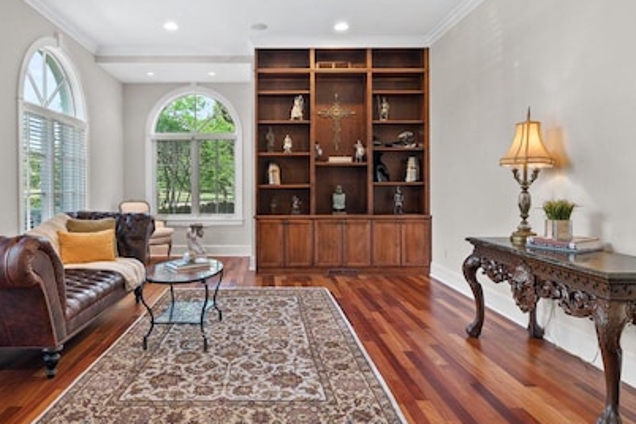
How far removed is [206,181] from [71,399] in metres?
4.66

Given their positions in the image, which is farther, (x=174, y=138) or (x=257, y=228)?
(x=174, y=138)

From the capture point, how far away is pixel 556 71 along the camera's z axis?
3.00 meters

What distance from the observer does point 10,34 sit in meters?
3.11

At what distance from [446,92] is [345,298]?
258cm

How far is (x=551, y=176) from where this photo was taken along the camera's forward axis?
10.2ft

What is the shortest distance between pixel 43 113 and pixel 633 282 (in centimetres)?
480

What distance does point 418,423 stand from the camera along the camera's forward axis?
6.65ft

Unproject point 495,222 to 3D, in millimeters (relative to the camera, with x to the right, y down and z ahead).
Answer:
(1521, 73, 3765)

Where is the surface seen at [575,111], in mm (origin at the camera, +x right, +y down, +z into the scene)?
(1663, -676, 2858)

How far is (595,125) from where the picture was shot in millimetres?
2700

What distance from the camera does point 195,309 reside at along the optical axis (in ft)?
10.3

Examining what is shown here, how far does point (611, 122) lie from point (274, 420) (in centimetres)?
254

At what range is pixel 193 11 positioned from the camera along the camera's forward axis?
13.0 ft

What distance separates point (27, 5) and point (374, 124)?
13.2 ft

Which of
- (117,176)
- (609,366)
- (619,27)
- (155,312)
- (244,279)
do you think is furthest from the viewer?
(117,176)

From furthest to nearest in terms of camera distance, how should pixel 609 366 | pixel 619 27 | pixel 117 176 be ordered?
1. pixel 117 176
2. pixel 619 27
3. pixel 609 366

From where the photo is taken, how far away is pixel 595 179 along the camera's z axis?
273 cm

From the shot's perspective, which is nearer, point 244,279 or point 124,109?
point 244,279

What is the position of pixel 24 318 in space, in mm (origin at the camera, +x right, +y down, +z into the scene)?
(-1662, 601, 2096)

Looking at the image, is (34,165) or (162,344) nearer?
(162,344)

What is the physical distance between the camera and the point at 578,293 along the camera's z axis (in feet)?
7.09

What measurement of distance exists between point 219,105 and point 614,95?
5.12 metres
